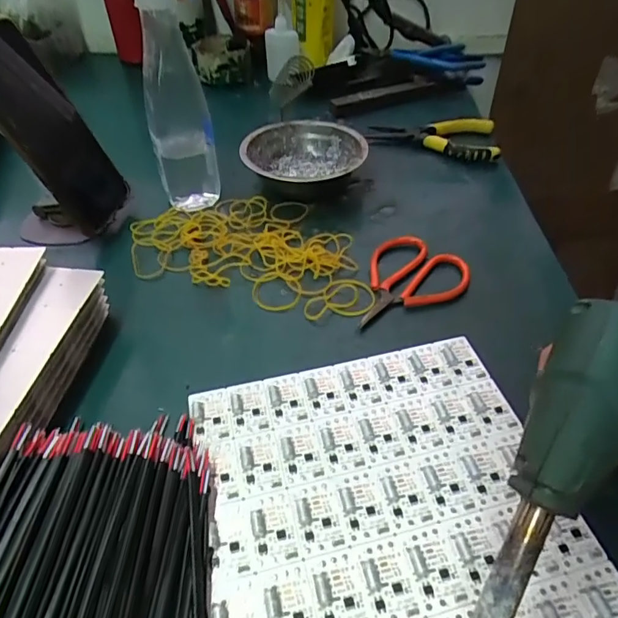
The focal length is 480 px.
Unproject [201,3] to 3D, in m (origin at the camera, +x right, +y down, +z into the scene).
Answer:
(-0.150, -0.423, 0.666)

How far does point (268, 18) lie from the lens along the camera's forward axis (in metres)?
0.67

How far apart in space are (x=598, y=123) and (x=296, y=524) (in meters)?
0.82

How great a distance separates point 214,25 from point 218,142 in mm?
246

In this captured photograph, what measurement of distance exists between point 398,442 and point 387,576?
0.08 m

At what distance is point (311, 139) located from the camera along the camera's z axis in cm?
51.8

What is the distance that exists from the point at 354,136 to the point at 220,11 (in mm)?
347

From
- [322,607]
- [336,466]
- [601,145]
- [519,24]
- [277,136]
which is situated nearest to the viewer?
[322,607]

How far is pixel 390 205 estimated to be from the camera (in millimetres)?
476

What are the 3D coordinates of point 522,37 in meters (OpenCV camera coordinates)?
(0.291, -0.371, 0.655)

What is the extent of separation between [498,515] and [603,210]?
0.74 metres

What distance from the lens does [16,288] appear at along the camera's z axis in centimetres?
33.4

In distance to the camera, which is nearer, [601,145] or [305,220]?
[305,220]

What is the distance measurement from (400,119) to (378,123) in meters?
0.03

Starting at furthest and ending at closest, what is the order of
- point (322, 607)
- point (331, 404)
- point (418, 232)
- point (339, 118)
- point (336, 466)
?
point (339, 118) → point (418, 232) → point (331, 404) → point (336, 466) → point (322, 607)

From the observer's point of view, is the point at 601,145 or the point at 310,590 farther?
the point at 601,145

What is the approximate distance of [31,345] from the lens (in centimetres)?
30.7

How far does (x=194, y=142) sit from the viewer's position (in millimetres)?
467

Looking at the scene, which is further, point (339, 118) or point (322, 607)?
point (339, 118)

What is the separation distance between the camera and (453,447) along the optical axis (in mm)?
297

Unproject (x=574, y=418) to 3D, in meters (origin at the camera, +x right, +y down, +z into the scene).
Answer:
(0.103, 0.043, 0.186)

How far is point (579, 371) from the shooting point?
0.19m

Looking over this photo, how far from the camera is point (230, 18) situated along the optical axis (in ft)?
2.13
